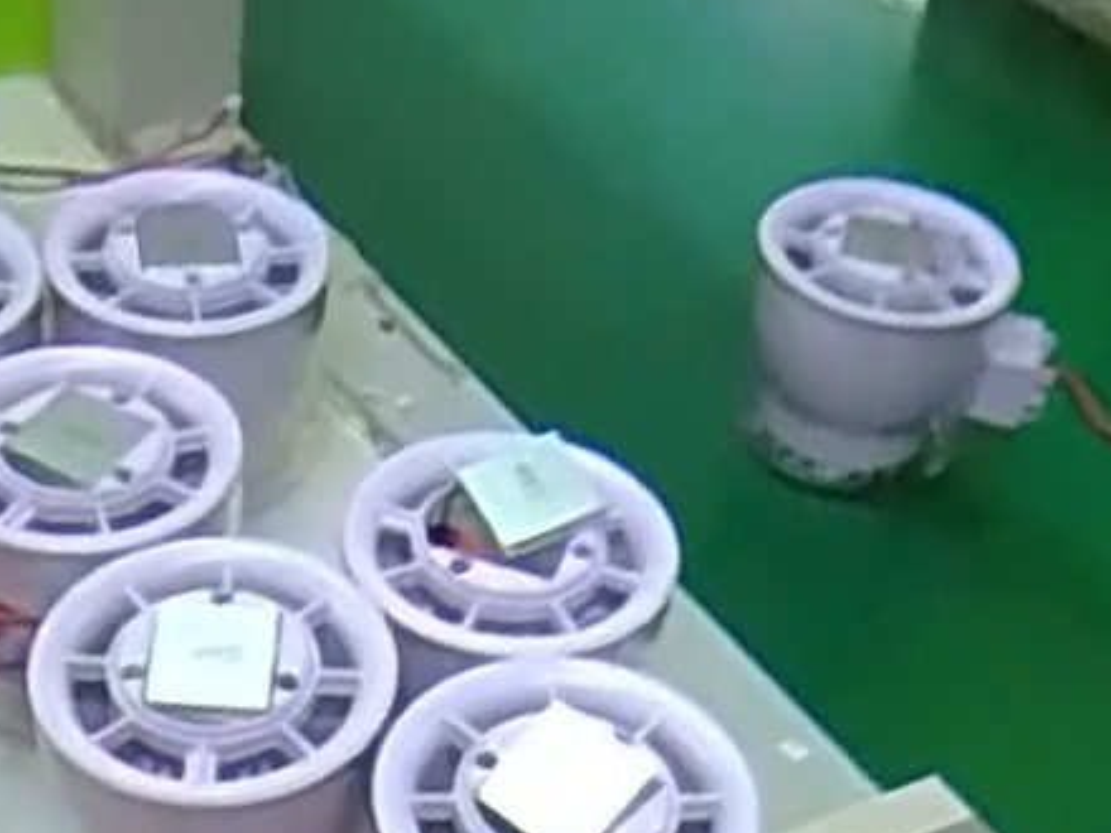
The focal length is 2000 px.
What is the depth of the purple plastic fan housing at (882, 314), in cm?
47.0
